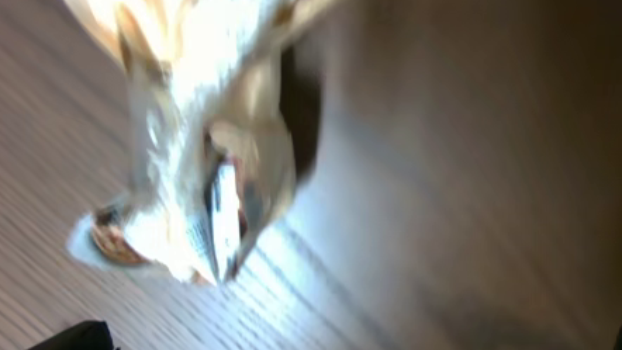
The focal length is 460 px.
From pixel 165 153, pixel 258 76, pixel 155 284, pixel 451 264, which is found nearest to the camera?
pixel 165 153

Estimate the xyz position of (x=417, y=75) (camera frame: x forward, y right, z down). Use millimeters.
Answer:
(197, 46, -43)

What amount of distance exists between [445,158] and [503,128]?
0.090 feet

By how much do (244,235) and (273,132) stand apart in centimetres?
4.1

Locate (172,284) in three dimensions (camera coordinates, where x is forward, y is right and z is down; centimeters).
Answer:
(24.2, -7.3, 5.8)

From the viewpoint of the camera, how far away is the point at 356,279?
0.225 meters

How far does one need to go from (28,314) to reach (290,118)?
0.190 m

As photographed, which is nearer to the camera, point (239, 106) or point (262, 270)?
point (239, 106)

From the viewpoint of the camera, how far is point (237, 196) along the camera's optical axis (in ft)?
0.535

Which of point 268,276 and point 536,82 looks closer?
point 536,82

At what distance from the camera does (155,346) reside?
253mm

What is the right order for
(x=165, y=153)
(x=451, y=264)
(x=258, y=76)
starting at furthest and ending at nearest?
(x=451, y=264) → (x=258, y=76) → (x=165, y=153)

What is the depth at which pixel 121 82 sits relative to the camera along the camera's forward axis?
21.8 centimetres

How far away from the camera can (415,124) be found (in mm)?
202

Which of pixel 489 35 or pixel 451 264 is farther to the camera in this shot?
pixel 451 264

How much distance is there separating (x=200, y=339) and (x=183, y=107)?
0.475 ft

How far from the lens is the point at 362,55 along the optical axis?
0.198 metres

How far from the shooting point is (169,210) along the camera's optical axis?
0.532 ft

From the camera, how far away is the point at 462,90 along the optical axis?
0.195 metres

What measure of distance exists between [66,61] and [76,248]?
8.8 cm

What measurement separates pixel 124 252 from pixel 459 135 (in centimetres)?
15.5

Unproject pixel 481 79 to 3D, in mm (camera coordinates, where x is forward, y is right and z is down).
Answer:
(193, 73, -41)

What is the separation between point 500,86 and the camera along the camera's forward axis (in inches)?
7.57
